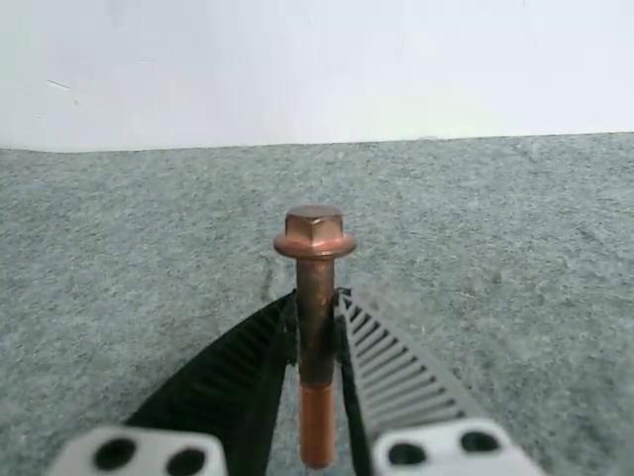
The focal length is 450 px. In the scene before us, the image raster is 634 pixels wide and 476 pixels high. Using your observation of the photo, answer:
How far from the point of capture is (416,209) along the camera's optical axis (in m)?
0.346

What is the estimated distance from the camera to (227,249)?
0.324 meters

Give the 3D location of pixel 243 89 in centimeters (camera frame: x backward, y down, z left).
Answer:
(-42.9, -14.3, 7.1)

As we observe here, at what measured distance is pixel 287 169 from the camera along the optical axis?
41.4cm

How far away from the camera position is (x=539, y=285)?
27.0cm

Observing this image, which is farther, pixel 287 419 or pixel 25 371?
pixel 25 371

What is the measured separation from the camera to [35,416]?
225 millimetres

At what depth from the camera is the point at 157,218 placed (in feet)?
1.190

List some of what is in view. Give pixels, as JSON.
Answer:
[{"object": "held bolt", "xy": [313, 249]}]

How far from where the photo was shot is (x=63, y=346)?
0.261m

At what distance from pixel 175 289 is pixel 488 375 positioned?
0.195 m

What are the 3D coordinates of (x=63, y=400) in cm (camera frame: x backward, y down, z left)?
(-23.1, 8.3, 13.1)

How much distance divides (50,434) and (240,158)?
0.288 m

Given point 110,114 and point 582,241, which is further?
point 110,114

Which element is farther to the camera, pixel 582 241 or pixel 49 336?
pixel 582 241

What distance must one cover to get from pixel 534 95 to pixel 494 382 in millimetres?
296

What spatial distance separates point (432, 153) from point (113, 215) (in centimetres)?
28.6

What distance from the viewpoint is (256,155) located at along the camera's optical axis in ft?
1.453
